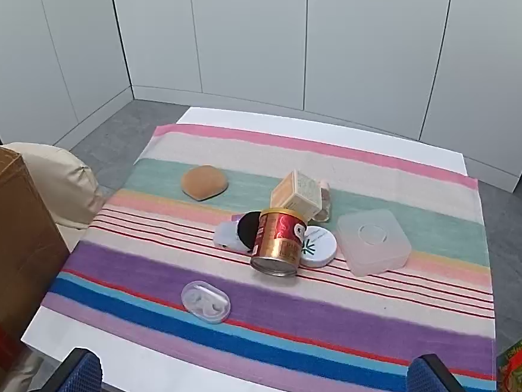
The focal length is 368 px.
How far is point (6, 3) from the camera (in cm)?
84.9
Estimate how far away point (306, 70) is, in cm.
123.7
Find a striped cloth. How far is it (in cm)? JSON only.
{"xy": [310, 314], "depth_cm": 39.8}
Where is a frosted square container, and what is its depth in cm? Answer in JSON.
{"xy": [373, 243], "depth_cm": 42.3}
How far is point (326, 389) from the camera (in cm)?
34.1
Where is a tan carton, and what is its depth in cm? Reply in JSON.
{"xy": [298, 190], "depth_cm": 43.4}
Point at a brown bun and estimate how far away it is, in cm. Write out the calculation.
Location: (204, 184)
Endpoints: (182, 190), (224, 174)
Span in the image = √((224 - 182)² + (190 - 174)²) = 45 px
Actual span ≈ 6.7 cm
Depth = focal length × actual span / span in the image = 368 × 6.7 / 45 = 54.8 cm
